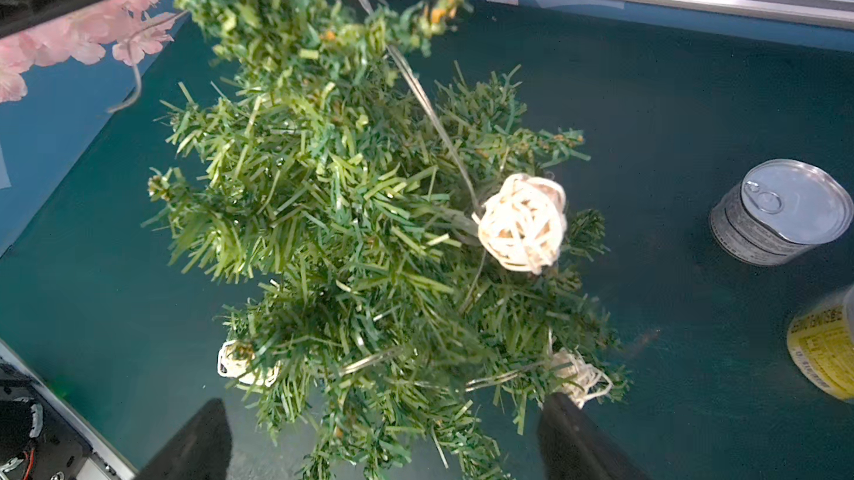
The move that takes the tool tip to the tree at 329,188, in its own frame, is 1 in to the left, 1 in up and 3 in forward.
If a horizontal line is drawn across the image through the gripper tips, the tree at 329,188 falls above it.
